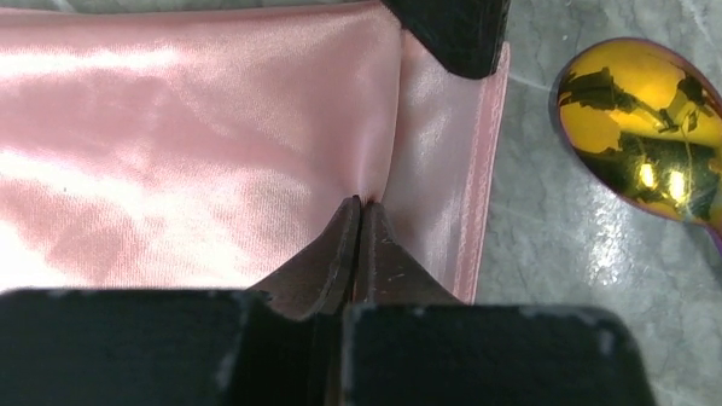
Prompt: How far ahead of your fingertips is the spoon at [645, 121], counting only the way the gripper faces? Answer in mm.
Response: Close to 9 mm.

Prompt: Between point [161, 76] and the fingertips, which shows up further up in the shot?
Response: Point [161, 76] is further up in the shot.

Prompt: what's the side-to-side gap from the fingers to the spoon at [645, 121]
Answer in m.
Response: It's 0.077 m to the right.

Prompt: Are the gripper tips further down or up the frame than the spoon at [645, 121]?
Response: In the frame, the gripper tips appear further down.

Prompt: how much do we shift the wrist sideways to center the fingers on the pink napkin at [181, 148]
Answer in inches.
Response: My estimate is 2.4 in to the left.

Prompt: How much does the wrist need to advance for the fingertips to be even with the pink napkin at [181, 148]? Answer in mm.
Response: 20 mm along the approach axis.

